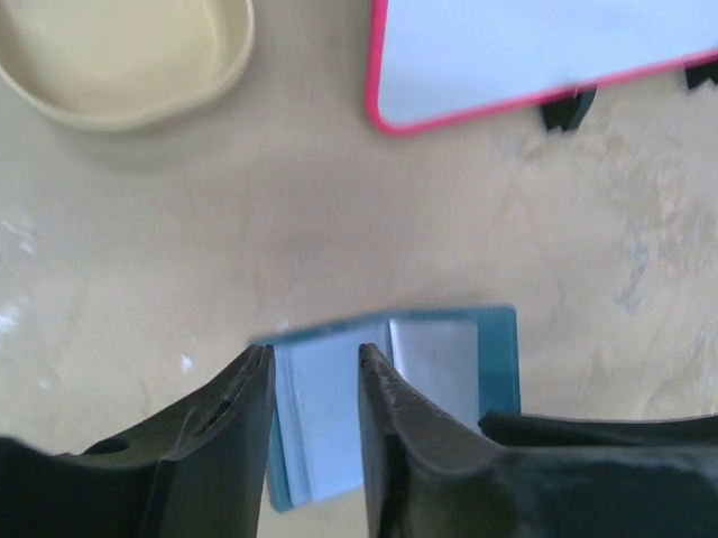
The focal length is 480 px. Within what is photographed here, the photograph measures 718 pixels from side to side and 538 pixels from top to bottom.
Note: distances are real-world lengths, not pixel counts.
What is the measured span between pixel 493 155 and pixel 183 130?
193 mm

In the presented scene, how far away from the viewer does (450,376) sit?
10.79 inches

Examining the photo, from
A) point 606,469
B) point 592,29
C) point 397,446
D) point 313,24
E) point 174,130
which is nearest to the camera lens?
point 606,469

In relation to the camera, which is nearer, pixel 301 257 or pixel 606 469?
pixel 606 469

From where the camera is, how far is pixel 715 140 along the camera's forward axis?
0.422 metres

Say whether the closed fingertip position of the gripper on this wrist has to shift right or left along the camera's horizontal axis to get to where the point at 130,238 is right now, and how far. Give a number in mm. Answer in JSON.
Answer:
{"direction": "left", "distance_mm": 96}

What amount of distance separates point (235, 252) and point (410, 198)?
4.34 inches

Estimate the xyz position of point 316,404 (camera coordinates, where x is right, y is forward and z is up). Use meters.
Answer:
(-0.024, 0.269, -0.076)

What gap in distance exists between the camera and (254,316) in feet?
0.845

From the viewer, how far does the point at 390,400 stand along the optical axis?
0.096m

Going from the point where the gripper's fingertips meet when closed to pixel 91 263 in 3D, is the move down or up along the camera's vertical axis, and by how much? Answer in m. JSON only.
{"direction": "up", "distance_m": 0.029}

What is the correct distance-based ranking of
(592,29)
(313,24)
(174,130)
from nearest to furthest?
(174,130) < (313,24) < (592,29)

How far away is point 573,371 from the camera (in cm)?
37.3

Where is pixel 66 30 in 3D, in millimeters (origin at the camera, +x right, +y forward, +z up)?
(-129, 207, 105)

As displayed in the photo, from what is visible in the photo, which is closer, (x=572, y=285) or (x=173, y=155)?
(x=173, y=155)

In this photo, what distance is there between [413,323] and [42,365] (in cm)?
19.2

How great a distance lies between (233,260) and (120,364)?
7.5 cm

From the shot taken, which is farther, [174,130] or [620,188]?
[620,188]

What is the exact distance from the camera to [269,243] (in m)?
0.258

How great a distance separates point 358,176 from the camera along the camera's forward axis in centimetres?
27.7

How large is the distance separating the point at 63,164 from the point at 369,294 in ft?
0.560

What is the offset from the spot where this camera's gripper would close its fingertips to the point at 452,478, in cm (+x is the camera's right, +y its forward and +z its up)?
(2.1, -10.8, 0.9)

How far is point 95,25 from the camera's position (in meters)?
0.211

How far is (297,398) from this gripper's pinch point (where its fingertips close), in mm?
125

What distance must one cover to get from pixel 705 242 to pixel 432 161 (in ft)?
0.963

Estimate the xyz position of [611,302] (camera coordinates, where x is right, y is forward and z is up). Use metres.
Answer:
(0.199, 0.385, -0.026)

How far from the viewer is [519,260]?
0.338 meters
